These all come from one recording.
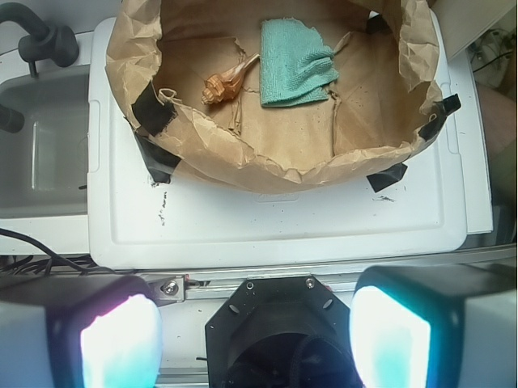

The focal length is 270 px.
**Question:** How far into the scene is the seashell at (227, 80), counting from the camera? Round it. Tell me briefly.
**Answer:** The seashell at (227, 80) sits about 27 cm away.

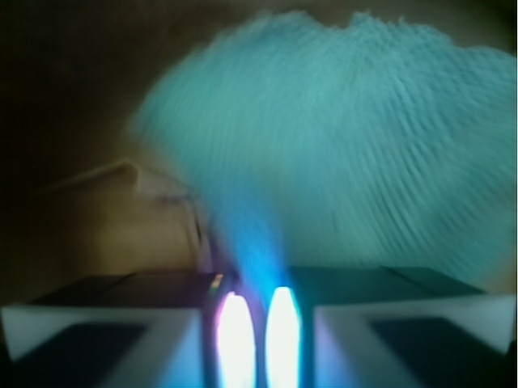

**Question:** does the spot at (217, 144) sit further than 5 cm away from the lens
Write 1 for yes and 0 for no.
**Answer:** 1

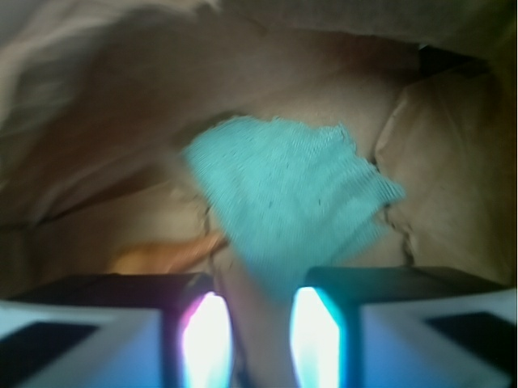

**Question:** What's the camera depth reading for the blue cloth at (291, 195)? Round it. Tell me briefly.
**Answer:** Roughly 14 cm.

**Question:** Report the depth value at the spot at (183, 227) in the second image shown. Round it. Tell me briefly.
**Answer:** The spot at (183, 227) in the second image shown sits about 8 cm away.

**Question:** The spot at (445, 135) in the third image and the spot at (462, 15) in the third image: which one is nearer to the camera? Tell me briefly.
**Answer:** The spot at (462, 15) in the third image, I think.

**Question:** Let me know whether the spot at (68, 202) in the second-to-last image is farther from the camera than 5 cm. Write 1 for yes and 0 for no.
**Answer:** 1

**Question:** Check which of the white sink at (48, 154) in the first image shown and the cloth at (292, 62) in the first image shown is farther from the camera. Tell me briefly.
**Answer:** That would be the white sink.

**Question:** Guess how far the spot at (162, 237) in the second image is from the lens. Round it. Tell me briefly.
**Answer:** It's about 8 cm away.

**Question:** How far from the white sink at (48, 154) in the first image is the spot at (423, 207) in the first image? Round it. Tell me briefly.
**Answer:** Roughly 49 cm.

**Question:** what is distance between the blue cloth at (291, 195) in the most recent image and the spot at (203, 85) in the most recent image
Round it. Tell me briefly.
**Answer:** I get 7 cm.

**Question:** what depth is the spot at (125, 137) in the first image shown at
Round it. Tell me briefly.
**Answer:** Maybe 29 cm.

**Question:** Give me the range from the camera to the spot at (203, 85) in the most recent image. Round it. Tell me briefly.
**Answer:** It's about 13 cm away.

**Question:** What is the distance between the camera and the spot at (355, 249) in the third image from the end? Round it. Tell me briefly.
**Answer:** Roughly 28 cm.

